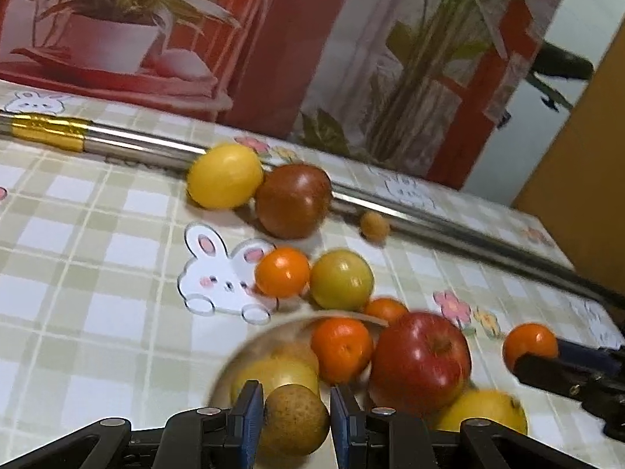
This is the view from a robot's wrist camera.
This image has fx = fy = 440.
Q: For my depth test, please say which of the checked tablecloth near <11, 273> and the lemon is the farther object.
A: The lemon
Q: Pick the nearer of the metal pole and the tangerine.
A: The tangerine
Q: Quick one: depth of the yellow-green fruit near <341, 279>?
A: 29.1 cm
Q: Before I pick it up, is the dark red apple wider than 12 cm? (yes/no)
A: No
